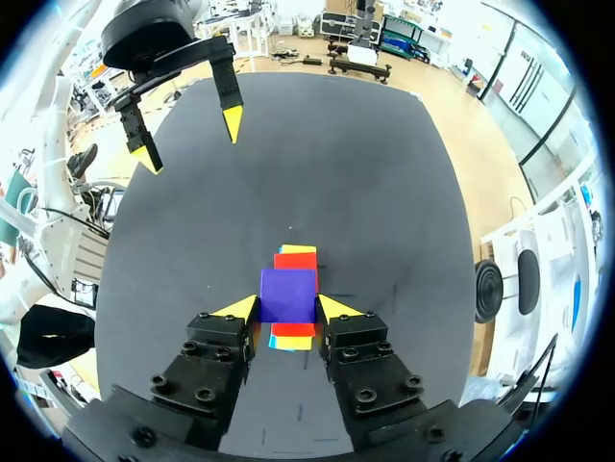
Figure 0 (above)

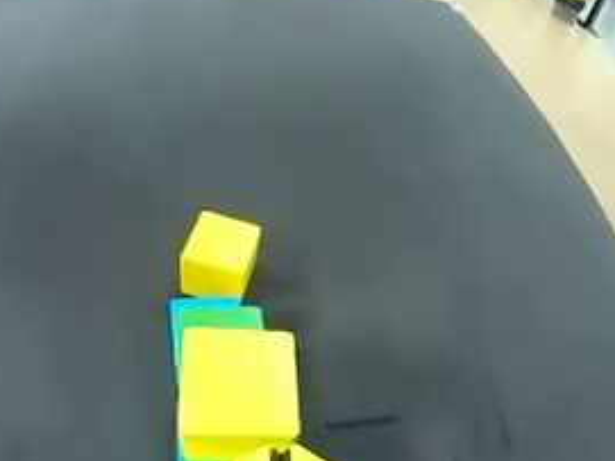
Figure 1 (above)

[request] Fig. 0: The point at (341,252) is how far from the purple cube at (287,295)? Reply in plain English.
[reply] That's roughly 6.8 inches.
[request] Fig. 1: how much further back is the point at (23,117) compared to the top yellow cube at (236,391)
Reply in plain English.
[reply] 6.8 inches, approximately.
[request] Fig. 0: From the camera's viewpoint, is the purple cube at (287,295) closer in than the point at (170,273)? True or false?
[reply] True.
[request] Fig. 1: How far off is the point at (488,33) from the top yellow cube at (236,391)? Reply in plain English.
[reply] Around 114.8 inches, point to point.
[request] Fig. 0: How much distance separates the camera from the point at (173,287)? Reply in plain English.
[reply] Somewhere near 9.6 inches.
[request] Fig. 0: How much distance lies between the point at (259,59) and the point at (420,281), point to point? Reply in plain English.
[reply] 109.4 inches or so.
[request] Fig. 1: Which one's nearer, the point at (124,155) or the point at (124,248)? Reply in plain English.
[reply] The point at (124,248) is the nearer one.
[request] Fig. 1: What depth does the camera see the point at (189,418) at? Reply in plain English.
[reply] 4.3 inches or so.
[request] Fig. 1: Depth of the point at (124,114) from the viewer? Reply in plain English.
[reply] Roughly 12.1 inches from the viewpoint.
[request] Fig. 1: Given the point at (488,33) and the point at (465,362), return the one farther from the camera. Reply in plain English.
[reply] The point at (488,33) is deeper.
